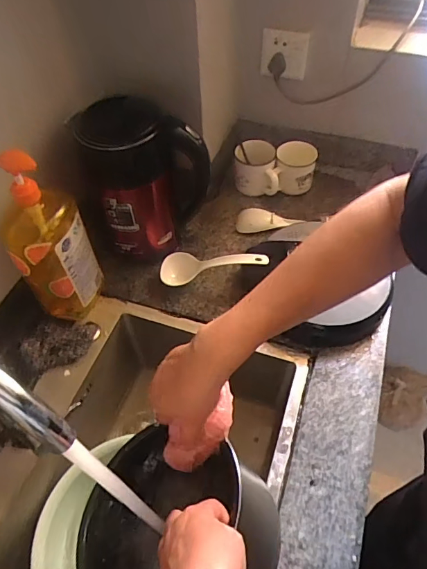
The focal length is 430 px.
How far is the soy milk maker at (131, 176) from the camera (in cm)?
71.0
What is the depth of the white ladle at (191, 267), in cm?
73.5
